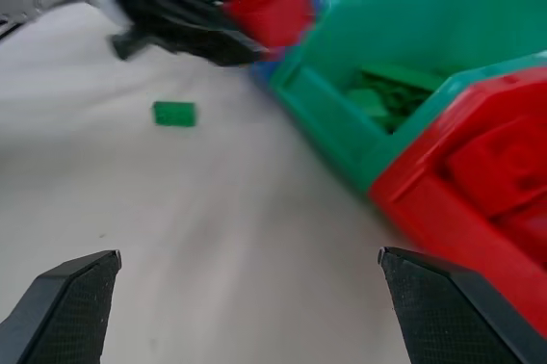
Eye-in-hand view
Estimate the actual length of the square green block seen at (169, 113). Answer: About 32 mm, I think.
What does the square green block seen at (169, 113) measure across? Answer: About 17 mm across.
